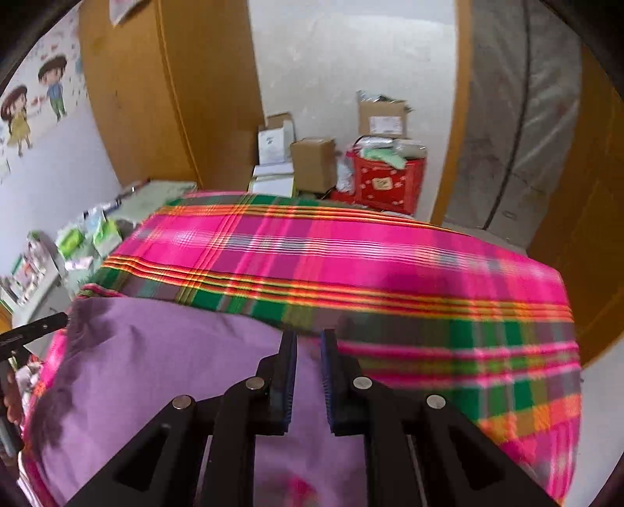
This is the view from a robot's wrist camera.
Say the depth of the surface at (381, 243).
roughly 29.1 cm
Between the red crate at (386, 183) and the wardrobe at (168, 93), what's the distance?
roughly 90.2 cm
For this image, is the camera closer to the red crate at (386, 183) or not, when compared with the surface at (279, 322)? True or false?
false
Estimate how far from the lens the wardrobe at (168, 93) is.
roughly 55.2 cm
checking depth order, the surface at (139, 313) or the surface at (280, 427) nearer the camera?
the surface at (280, 427)
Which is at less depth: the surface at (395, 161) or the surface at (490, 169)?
the surface at (395, 161)
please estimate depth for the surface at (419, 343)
roughly 20.4 cm
